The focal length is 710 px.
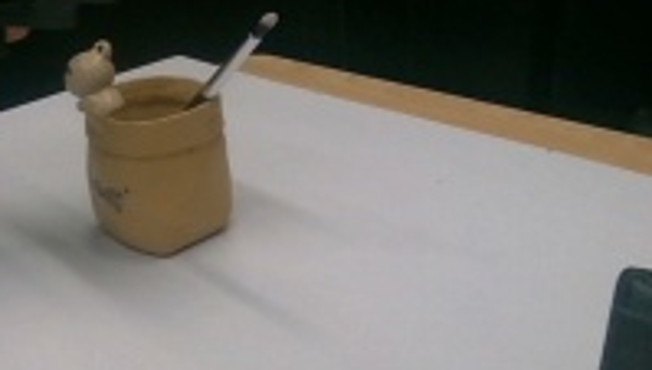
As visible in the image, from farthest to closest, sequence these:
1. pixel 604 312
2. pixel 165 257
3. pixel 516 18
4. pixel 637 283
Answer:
1. pixel 516 18
2. pixel 165 257
3. pixel 604 312
4. pixel 637 283

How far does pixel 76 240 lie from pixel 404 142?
0.763 ft

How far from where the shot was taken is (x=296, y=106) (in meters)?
0.580

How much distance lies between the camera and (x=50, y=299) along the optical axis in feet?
1.103

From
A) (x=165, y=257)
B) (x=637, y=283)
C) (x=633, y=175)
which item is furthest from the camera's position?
(x=633, y=175)

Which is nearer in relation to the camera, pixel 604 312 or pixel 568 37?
pixel 604 312

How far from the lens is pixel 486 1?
1.573 m

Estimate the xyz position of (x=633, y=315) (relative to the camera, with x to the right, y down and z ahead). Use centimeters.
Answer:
(3.4, 1.5, 8.7)

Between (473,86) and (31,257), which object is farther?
(473,86)

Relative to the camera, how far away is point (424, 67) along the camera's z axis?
5.535 feet

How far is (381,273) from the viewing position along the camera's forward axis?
1.173 feet

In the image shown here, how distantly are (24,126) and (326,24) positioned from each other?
100.3 cm

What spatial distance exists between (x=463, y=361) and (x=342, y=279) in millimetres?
77

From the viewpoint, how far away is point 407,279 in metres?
0.353

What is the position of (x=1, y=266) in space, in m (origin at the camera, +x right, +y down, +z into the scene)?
(-0.177, 0.044, 0.364)

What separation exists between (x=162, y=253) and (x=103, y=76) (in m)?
0.099

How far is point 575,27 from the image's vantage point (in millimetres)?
1585

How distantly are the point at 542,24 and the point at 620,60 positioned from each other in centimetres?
38.7

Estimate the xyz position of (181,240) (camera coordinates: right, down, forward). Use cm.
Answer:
(-7.7, 3.0, 37.6)

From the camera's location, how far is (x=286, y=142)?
51.5 centimetres

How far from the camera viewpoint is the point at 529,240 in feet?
1.261

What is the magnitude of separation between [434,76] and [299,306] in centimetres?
140.9

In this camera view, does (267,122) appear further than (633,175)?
Yes
